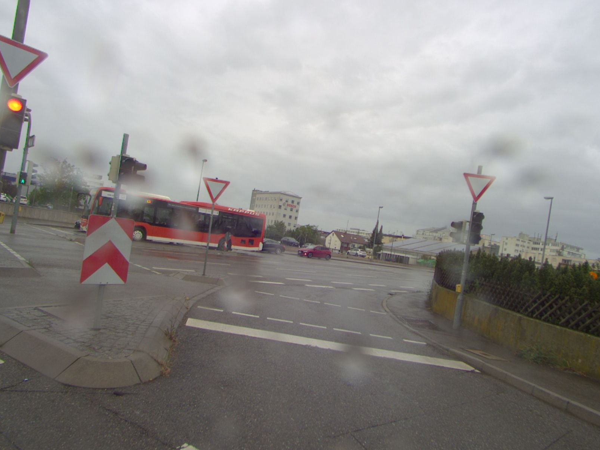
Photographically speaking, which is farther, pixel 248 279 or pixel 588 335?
pixel 248 279

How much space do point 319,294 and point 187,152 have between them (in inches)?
242

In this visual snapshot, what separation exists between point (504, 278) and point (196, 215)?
20.2 meters

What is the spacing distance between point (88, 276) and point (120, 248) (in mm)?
5558

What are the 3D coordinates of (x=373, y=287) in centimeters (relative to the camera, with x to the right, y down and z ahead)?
(384, 314, 1927)

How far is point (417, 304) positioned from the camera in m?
14.6

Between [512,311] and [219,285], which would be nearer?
[512,311]

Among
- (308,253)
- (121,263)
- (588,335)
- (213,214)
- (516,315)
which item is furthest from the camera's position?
(308,253)

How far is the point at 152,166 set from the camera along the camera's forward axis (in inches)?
171

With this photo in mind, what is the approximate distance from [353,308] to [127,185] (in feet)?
22.6

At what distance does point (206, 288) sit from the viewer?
32.5ft

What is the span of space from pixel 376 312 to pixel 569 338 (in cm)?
498

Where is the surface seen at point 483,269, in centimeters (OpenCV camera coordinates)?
(511, 120, 1019)

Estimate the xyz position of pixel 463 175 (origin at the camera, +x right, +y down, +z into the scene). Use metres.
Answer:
(4.25, -1.24, 9.59)

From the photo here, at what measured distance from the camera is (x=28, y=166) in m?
17.6

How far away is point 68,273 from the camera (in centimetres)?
894

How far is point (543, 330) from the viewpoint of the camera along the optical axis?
7257 millimetres

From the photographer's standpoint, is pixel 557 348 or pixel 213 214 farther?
pixel 213 214

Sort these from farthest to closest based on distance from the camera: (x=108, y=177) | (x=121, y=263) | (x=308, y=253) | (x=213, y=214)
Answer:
1. (x=308, y=253)
2. (x=213, y=214)
3. (x=108, y=177)
4. (x=121, y=263)

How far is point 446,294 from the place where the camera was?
11.9 metres

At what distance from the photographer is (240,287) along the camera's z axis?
36.7ft

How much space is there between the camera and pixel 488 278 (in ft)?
32.7

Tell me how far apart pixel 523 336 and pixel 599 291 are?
161 cm
